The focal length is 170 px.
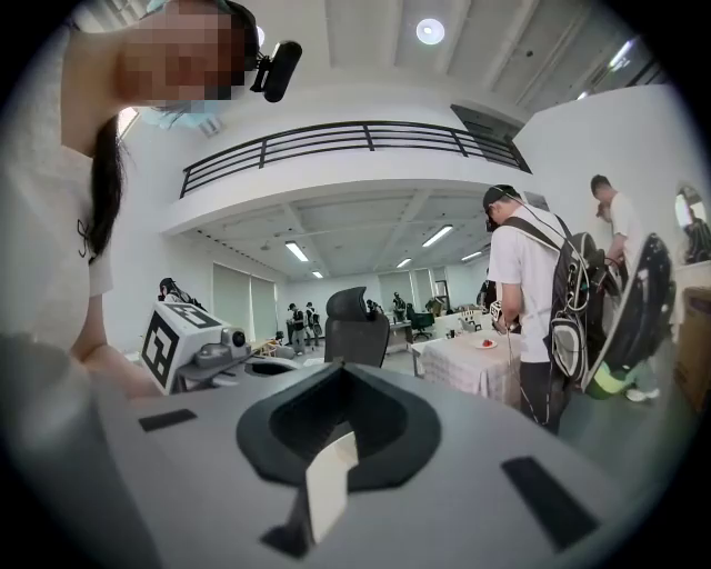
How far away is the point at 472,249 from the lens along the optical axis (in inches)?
177.70

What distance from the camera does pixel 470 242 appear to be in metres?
4.43

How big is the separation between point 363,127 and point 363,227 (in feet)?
5.73

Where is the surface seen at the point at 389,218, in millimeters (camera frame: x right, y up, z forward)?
(744, 1275, 3136)

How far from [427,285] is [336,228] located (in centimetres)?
298.3

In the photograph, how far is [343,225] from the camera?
3.23 m

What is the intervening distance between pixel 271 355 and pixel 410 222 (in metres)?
4.31

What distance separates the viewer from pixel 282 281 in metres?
4.66

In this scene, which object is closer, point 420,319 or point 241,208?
point 241,208

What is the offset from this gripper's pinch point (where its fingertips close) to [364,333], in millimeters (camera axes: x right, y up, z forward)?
(71, -190, 674)

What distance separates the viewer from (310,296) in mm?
4618

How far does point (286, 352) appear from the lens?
4.04 m

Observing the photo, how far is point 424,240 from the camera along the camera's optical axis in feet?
13.14

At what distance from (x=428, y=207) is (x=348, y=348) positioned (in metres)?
2.98

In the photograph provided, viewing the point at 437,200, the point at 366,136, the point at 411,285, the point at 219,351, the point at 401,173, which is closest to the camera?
the point at 219,351

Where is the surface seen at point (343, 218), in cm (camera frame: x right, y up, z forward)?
(-14.2, 120.3, 299.6)

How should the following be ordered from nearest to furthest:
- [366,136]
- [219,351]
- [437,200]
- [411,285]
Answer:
[219,351] < [366,136] < [437,200] < [411,285]

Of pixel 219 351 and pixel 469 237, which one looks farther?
pixel 469 237

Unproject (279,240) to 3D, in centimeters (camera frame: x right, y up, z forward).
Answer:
(-156.6, 92.7, 343.3)

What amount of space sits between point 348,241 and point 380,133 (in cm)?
232.3

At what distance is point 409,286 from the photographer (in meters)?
4.51

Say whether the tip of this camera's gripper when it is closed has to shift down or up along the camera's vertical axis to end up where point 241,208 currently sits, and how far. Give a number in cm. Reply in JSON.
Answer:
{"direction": "up", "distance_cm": 101.4}

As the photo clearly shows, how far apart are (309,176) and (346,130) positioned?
4.046 feet

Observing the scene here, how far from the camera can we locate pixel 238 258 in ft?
12.58

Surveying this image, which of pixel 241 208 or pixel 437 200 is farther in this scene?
pixel 437 200

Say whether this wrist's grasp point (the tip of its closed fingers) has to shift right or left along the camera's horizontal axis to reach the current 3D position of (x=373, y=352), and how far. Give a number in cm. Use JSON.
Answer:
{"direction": "right", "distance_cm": 10.6}

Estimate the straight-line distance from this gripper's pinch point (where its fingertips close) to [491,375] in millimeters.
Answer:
907
